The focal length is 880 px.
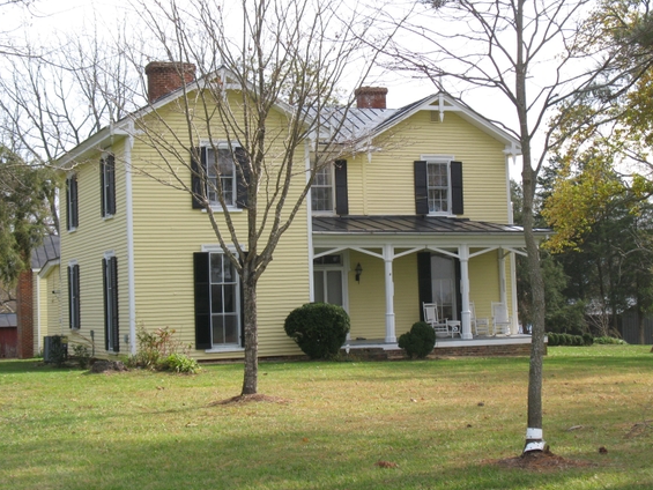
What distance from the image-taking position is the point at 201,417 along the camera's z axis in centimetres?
1102

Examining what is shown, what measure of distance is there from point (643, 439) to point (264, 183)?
1260cm

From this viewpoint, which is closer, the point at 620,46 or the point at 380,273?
the point at 620,46

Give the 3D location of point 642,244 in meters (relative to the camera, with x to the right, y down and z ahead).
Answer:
(16.59, -0.03, 46.50)

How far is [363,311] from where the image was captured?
2354 cm

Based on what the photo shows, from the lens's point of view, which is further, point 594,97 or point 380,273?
point 380,273

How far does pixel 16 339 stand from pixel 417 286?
2223 cm

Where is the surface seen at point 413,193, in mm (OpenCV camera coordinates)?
(2367, -1405, 24100)

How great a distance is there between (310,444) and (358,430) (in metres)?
0.97

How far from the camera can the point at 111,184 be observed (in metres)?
21.0

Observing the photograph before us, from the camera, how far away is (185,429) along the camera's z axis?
399 inches

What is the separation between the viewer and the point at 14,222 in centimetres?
2281

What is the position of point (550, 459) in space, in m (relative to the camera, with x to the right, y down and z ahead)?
(1.90, 1.82, 7.52)

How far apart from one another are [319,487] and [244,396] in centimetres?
553

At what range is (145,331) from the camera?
19552 millimetres

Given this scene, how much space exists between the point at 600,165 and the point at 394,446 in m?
14.4

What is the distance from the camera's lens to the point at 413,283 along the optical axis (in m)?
23.9

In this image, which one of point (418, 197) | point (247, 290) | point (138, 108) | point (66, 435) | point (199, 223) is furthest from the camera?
point (418, 197)

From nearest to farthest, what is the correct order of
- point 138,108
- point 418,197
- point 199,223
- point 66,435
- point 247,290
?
1. point 66,435
2. point 247,290
3. point 138,108
4. point 199,223
5. point 418,197

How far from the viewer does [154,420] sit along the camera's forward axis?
10951mm

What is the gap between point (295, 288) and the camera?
2110 centimetres

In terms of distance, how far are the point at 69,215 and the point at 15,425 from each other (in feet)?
48.2

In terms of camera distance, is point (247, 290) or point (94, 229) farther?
point (94, 229)
